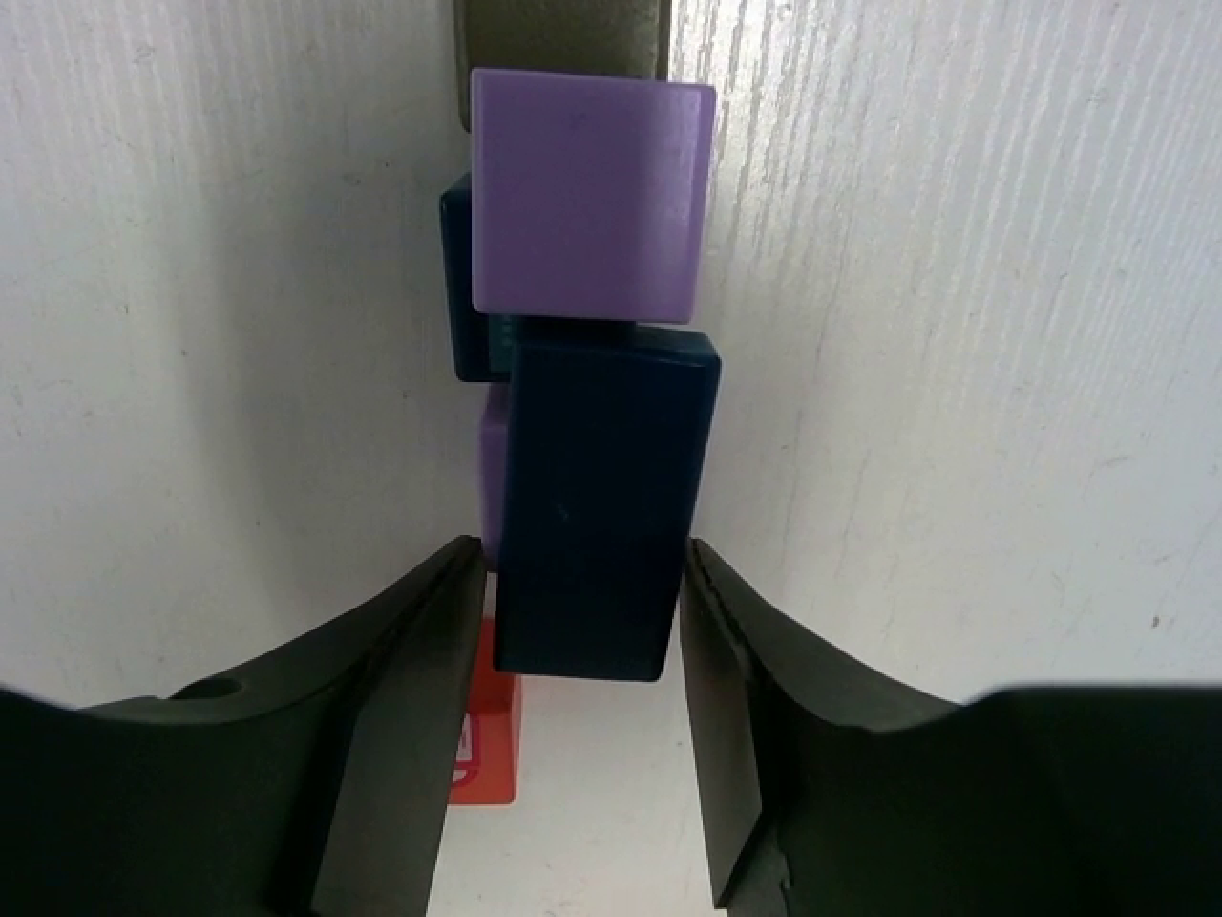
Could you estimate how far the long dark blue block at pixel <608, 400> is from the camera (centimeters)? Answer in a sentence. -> From the lens, the long dark blue block at pixel <608, 400> is about 10.6 centimeters away.
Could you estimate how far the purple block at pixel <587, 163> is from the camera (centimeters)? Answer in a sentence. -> From the lens, the purple block at pixel <587, 163> is about 9.3 centimeters away.
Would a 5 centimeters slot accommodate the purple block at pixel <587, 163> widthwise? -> yep
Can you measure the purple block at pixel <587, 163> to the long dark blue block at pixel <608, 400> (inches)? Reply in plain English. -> Straight-line distance, the purple block at pixel <587, 163> to the long dark blue block at pixel <608, 400>: 1.2 inches.
